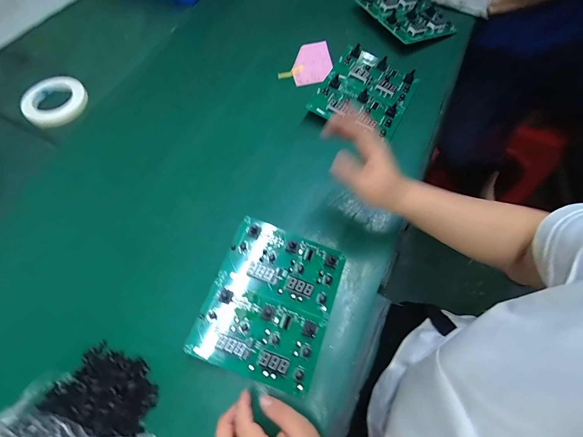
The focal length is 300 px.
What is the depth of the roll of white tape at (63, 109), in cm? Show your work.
Opposite edges: (20, 102), (87, 102)
Real span ≈ 13.6 cm
Span in pixels = 87 - 20 = 67 px
Distance = focal length · real span / span in pixels = 300 · 13.6 / 67 = 60.9 cm
